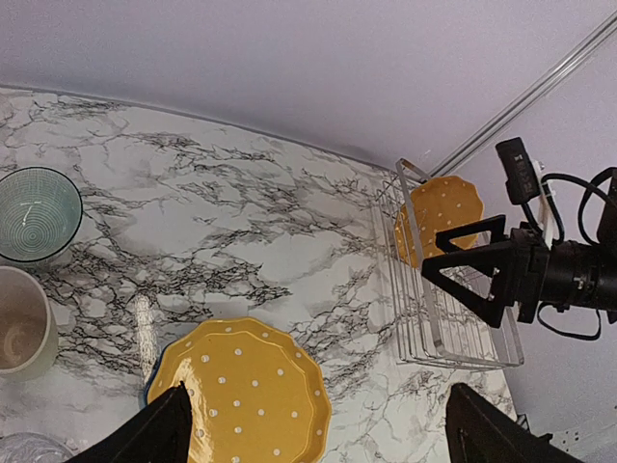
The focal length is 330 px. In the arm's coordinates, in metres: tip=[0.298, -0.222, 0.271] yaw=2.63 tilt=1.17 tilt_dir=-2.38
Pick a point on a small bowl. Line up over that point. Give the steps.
Small bowl: at (41, 206)
Where the gripper would land: (168, 423)
Offset right in the picture ≈ -0.204 m
Offset up in the picture ≈ 0.183 m
Picture right, in the arm's axes = (cos(yaw), sin(yaw)) = (cos(2.63), sin(2.63)) = (-0.872, 0.490)
Picture up, in the arm's axes = (-sin(yaw), cos(yaw)) = (-0.490, -0.872)
Move = offset right × picture right + offset up × picture up = -0.204 × (-0.872, 0.490) + 0.183 × (-0.490, -0.872) = (0.088, -0.260) m
Target = tip + move = (0.298, -0.222) + (0.088, -0.260) = (0.386, -0.482) m
Length of the move = √(0.088² + (-0.260)²) = 0.274 m
Lined up already (within 0.02 m)? 0.274 ≥ 0.02, so no
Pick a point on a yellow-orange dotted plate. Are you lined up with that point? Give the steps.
Yellow-orange dotted plate: at (260, 402)
Where the gripper would land: (168, 423)
Offset right in the picture ≈ 0.089 m
Offset up in the picture ≈ 0.036 m
Picture right, in the arm's axes = (cos(yaw), sin(yaw)) = (cos(2.63), sin(2.63)) = (-0.872, 0.490)
Picture up, in the arm's axes = (-sin(yaw), cos(yaw)) = (-0.490, -0.872)
Move = offset right × picture right + offset up × picture up = 0.089 × (-0.872, 0.490) + 0.036 × (-0.490, -0.872) = (-0.095, 0.012) m
Target = tip + move = (0.298, -0.222) + (-0.095, 0.012) = (0.203, -0.210) m
Length of the move = √((-0.095)² + 0.012²) = 0.096 m
Lined up (within 0.02 m)? 0.096 ≥ 0.02, so no
